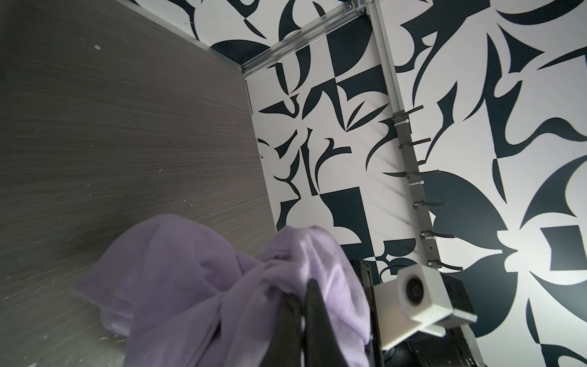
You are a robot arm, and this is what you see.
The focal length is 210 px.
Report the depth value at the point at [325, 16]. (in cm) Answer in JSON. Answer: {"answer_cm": 61.1}
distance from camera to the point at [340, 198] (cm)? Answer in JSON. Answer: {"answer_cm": 66.3}
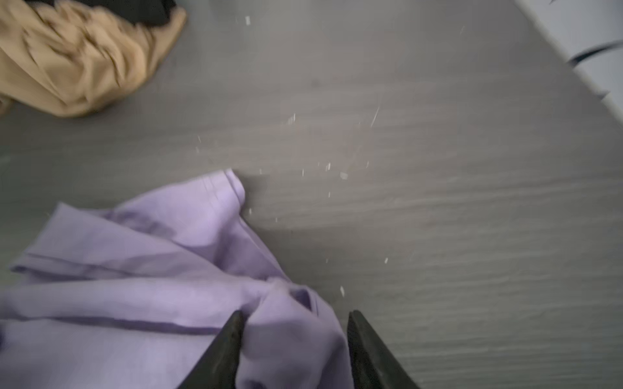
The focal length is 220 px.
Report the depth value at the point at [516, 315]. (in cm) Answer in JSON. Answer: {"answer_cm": 15.3}
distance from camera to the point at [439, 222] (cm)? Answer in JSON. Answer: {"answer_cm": 18.5}
